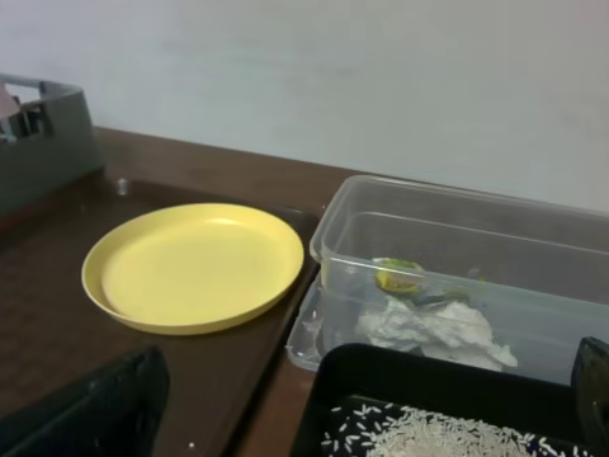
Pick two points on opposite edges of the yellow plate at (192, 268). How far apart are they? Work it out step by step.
Physical span ≈ 18.0 cm
Edges: (82, 277), (301, 261)
Span in pixels = sqrt((301 - 82)^2 + (277 - 261)^2) = 220 px
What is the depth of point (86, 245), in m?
0.395
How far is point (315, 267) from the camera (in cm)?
39.1
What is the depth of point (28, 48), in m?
0.640
